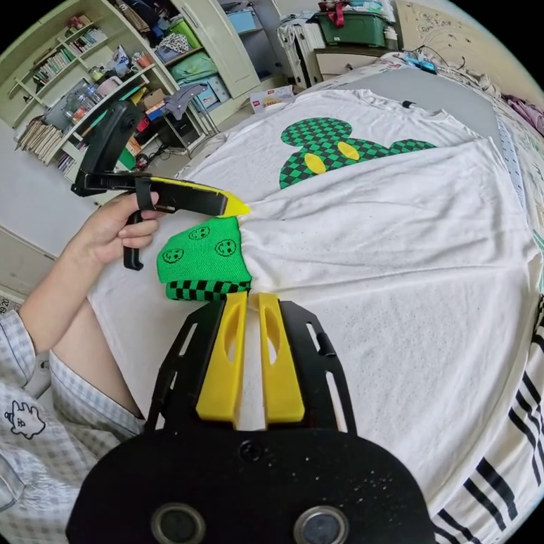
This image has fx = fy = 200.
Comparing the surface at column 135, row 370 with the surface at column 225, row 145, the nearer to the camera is the surface at column 135, row 370.
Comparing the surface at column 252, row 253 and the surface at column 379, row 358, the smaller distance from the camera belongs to the surface at column 379, row 358.
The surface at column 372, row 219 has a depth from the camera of 224 millimetres.
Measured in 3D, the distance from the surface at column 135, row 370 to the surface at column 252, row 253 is 240 millimetres.
